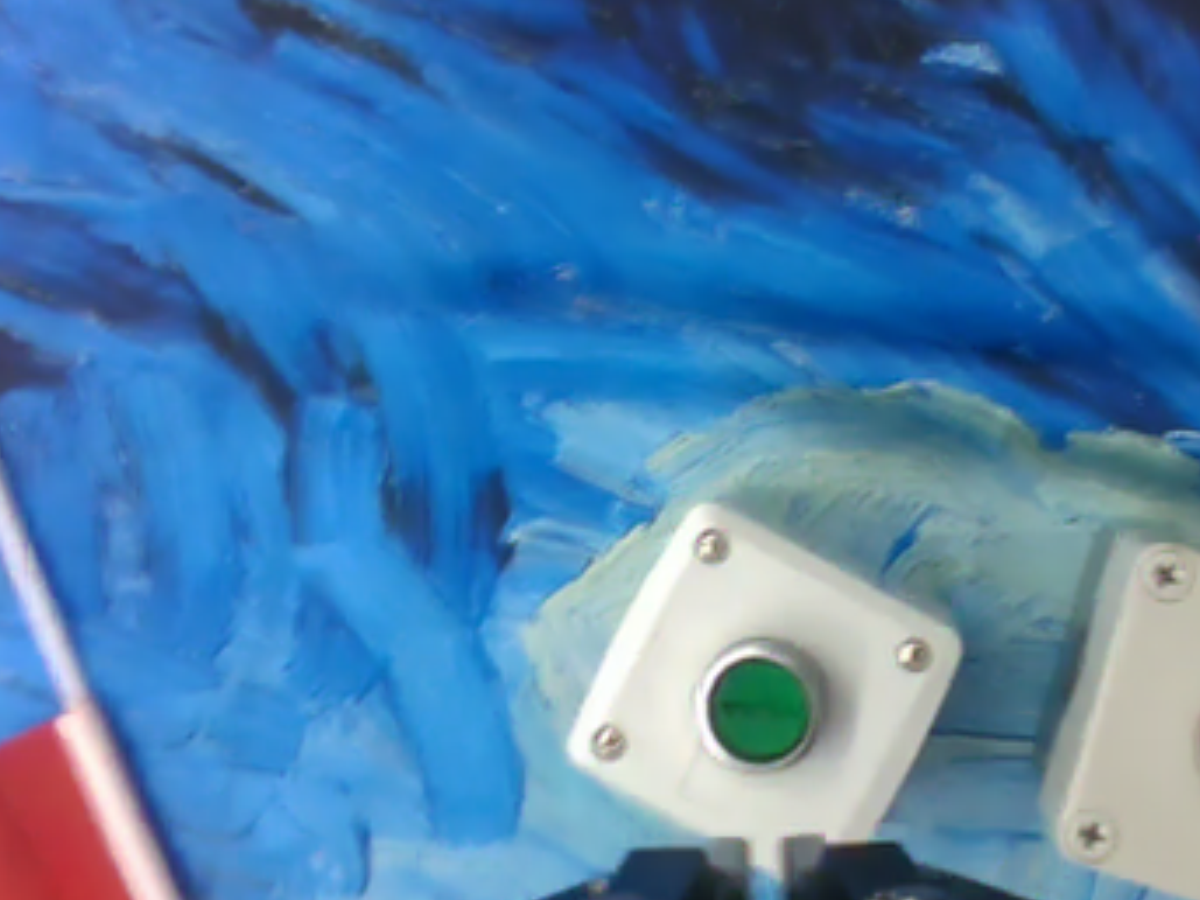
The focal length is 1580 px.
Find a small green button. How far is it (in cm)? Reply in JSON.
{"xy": [757, 695], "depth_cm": 34.2}
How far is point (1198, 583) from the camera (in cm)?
33.8
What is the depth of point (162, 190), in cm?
43.3
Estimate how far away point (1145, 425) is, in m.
0.415
